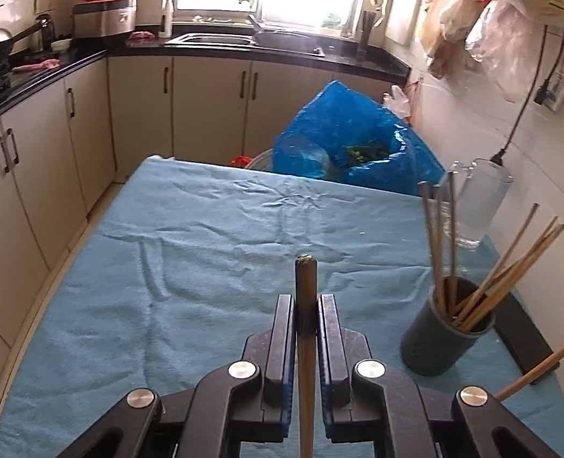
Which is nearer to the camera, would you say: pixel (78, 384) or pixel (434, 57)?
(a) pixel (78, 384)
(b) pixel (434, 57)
(a) pixel (78, 384)
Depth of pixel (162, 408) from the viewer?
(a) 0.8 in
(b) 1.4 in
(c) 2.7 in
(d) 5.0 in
(c) 2.7 in
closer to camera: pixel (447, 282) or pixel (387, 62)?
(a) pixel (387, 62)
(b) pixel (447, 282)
(b) pixel (447, 282)
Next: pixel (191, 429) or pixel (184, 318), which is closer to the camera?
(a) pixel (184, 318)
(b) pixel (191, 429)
(b) pixel (191, 429)
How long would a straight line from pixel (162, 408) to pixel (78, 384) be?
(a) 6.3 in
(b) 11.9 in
(b) 11.9 in
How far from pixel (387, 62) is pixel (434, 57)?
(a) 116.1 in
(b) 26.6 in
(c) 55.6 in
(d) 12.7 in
(b) 26.6 in
